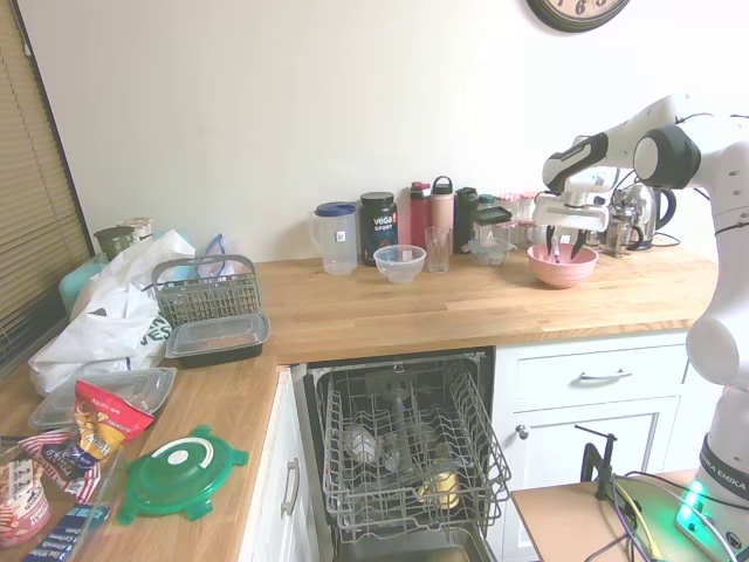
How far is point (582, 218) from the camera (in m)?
1.281
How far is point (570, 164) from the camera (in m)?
1.060
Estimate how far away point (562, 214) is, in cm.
129.1
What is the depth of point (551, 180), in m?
1.133
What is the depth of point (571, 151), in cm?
105.6
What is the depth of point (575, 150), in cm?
104.2
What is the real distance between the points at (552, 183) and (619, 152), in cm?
20.4
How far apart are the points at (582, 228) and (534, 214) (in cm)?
13.7
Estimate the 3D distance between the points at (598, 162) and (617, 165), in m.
0.037
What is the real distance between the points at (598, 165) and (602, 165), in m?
0.008
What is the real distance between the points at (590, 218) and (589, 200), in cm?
6.1
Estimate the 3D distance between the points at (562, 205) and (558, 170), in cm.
19.9
